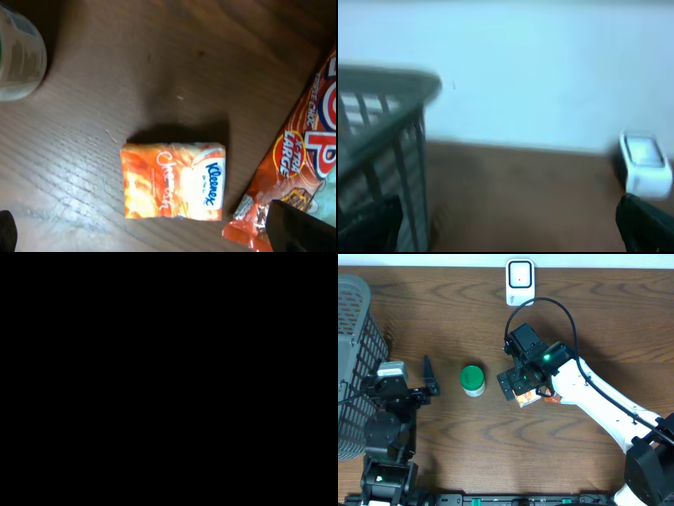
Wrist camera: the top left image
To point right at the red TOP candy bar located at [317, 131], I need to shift 12 cm right and 1 cm up.
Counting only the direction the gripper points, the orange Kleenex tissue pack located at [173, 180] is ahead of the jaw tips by 7 cm.
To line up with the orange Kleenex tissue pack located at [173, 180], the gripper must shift right.
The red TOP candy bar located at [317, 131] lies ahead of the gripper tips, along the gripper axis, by 7 cm.
